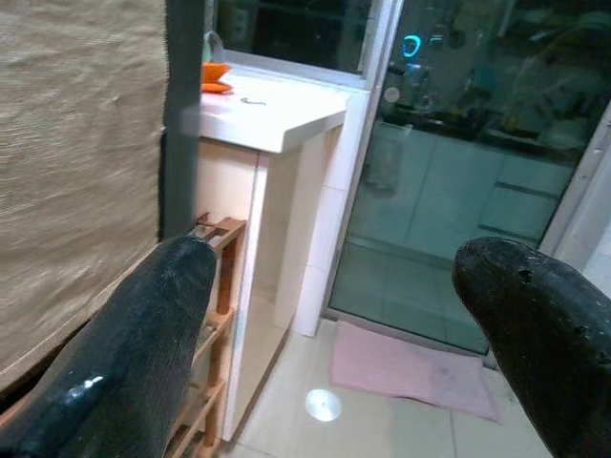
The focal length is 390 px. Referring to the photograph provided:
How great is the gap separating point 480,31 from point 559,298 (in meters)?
1.101

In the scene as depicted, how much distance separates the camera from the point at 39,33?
23.2cm

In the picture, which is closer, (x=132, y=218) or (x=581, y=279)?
(x=581, y=279)

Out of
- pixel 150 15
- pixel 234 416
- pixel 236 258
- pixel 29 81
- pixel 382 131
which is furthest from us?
pixel 382 131

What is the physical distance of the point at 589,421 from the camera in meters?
0.063

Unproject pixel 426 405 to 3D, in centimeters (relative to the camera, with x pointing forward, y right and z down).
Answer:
(105.2, 33.9, 50.0)

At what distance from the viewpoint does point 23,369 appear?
275 mm

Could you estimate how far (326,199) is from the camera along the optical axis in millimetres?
1063

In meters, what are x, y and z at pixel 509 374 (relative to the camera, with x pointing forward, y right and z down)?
(0.081, 0.044, 0.032)

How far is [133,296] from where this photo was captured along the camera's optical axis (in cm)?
6.7

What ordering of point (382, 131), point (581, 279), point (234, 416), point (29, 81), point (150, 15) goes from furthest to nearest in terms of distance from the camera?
point (382, 131) > point (234, 416) > point (150, 15) > point (29, 81) > point (581, 279)

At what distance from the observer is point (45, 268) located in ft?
0.900

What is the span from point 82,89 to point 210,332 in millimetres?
484

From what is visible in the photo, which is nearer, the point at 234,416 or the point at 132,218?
the point at 132,218

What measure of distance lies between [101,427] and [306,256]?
1.056m

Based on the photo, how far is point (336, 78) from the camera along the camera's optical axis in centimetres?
102.7

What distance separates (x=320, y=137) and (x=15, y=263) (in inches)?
28.50

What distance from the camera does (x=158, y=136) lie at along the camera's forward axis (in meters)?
0.372

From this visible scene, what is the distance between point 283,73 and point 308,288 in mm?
617

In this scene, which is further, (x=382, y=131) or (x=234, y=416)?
(x=382, y=131)

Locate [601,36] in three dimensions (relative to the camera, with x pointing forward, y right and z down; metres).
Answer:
(0.915, 0.717, -0.450)

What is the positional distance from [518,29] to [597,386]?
1.132m

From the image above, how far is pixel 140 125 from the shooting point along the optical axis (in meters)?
0.340
